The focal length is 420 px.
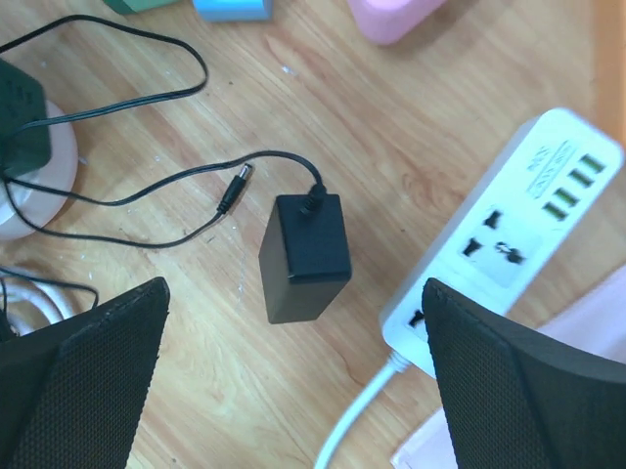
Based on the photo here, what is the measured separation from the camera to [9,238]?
264mm

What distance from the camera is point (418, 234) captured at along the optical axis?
0.857ft

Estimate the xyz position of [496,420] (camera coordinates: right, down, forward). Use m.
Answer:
(0.039, 0.040, 0.090)

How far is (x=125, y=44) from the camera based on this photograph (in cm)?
27.5

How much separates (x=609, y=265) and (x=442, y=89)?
145 millimetres

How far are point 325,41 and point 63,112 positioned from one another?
0.589ft

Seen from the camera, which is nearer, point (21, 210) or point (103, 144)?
point (21, 210)

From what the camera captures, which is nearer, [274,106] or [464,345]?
[464,345]

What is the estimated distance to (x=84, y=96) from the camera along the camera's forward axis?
28.0 centimetres

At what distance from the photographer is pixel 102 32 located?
0.277 m

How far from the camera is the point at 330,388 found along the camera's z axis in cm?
27.1

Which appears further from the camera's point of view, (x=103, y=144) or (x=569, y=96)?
(x=103, y=144)

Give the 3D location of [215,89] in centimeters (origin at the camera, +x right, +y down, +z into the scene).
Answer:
(-6.3, -9.4, 27.0)

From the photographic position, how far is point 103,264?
0.284m

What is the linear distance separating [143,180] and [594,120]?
0.282 meters

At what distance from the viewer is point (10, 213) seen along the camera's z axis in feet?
0.792

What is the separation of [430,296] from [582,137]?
15.1 centimetres

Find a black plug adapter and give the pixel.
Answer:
(303,256)
